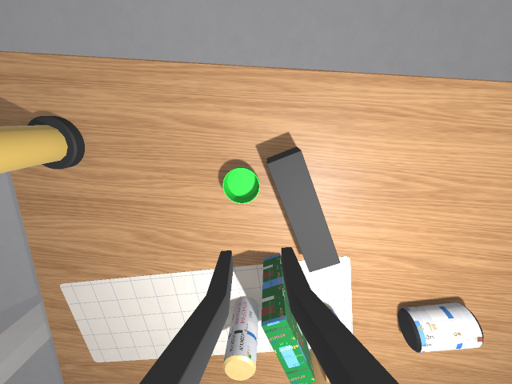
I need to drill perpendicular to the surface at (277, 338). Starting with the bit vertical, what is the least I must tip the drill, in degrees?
0
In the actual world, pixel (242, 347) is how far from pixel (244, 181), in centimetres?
27.4
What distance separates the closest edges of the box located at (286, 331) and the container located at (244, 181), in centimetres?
12.7
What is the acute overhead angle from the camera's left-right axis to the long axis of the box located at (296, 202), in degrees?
68
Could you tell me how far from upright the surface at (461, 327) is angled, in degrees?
47
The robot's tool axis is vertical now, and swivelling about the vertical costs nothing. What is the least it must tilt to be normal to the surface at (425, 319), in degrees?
70
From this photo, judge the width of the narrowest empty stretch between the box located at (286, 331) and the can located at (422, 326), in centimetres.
19.5
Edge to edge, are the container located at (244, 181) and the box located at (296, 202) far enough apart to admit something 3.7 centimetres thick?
no
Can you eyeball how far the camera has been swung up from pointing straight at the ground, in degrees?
17
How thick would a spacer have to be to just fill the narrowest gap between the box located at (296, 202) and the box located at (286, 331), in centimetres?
4.3
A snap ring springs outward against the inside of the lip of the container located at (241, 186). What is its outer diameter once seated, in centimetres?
6.0
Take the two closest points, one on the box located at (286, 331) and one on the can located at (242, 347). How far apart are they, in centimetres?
5.1
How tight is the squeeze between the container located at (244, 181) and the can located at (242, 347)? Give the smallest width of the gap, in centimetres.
21.5
